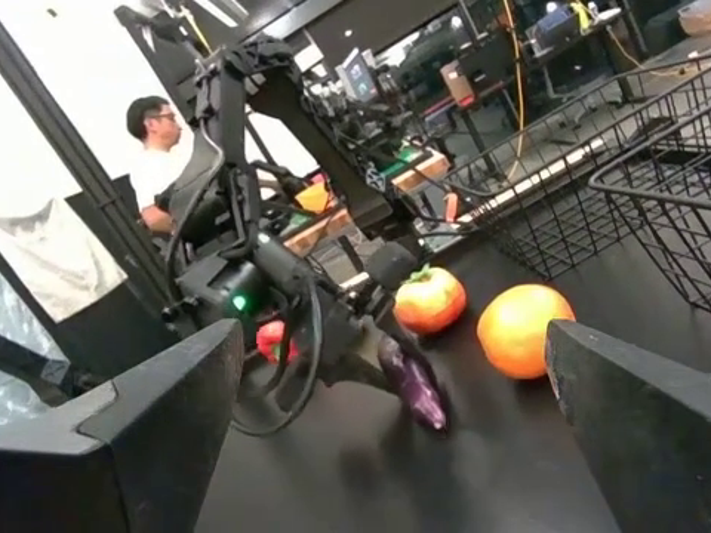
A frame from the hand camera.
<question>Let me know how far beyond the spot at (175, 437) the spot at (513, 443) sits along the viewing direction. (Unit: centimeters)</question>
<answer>27 cm</answer>
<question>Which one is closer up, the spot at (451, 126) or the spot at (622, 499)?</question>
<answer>the spot at (622, 499)</answer>
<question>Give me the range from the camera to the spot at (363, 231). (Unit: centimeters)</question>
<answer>74 cm</answer>
